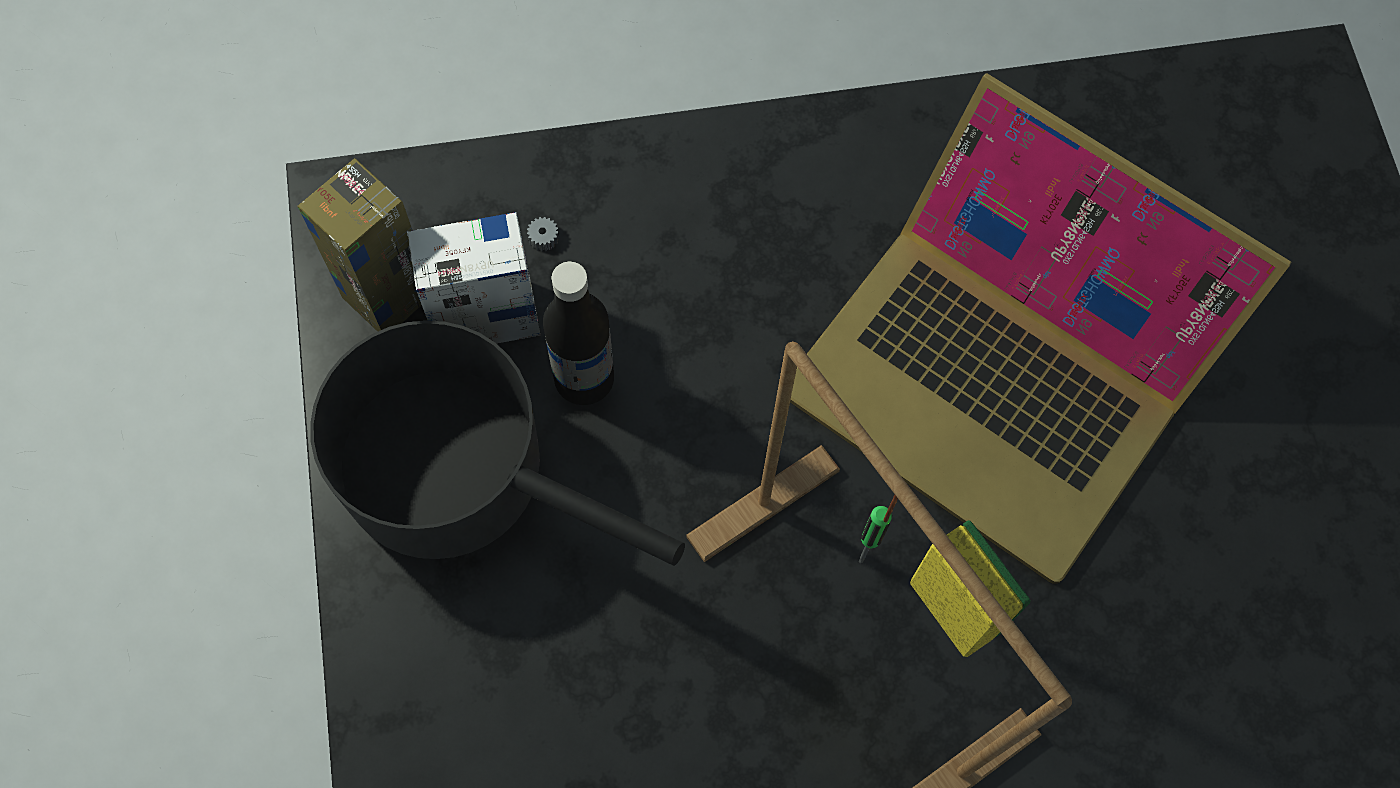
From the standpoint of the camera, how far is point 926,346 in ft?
4.986

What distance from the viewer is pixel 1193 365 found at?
4.796 feet

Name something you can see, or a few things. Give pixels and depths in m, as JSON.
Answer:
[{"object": "gear", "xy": [543, 234], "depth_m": 1.553}, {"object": "screwdriver", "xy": [874, 530], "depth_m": 1.156}]

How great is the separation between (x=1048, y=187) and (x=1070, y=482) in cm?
28.4

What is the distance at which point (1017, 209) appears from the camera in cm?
147.9

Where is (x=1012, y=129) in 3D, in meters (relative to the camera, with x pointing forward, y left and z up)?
(1.439, -0.295, 0.250)

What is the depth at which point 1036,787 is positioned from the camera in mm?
1379

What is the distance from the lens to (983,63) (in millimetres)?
2698

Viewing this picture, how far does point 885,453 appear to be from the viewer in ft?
4.851

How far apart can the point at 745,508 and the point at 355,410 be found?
39.0 centimetres

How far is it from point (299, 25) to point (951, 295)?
1.611 meters

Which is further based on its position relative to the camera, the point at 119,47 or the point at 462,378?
the point at 119,47

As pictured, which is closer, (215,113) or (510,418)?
(510,418)

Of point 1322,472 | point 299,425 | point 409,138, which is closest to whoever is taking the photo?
point 1322,472

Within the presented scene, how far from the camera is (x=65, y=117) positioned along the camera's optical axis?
2629 millimetres

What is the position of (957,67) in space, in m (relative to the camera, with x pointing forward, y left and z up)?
(2.694, -0.456, 0.578)

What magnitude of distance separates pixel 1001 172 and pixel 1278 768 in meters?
0.609

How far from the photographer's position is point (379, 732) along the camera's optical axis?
1.387 meters
